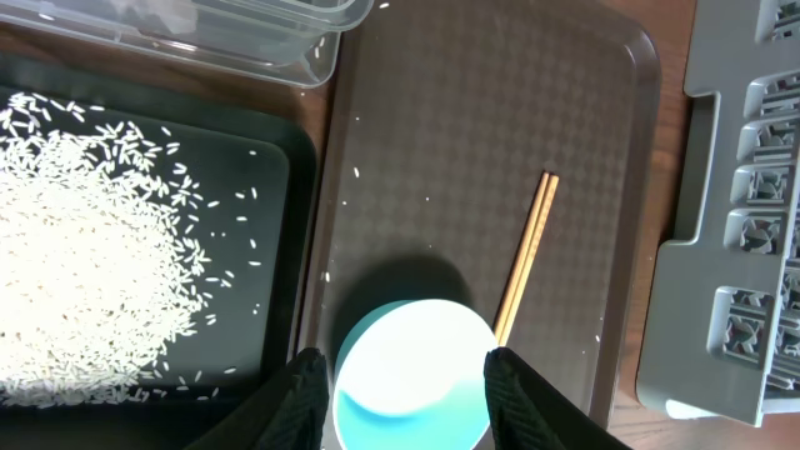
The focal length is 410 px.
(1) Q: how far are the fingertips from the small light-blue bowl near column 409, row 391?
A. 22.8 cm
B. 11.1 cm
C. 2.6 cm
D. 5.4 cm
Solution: A
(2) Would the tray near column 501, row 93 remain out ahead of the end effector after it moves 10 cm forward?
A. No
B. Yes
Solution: B
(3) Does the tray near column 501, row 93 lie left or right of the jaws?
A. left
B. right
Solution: B
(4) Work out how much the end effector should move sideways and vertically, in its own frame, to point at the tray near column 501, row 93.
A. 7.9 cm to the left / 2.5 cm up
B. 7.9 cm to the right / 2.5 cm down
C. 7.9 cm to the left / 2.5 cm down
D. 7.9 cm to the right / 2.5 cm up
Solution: D
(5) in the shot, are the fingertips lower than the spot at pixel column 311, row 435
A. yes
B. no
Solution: B
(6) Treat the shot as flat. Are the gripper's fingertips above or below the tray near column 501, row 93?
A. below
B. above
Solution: A
